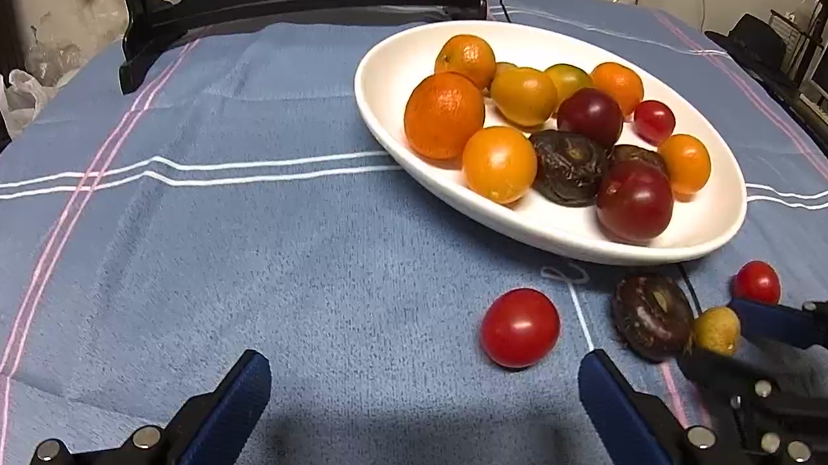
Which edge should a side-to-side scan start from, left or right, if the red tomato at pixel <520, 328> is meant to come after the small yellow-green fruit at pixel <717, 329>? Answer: right
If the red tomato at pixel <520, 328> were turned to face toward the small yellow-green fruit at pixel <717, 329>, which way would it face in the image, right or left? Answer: right
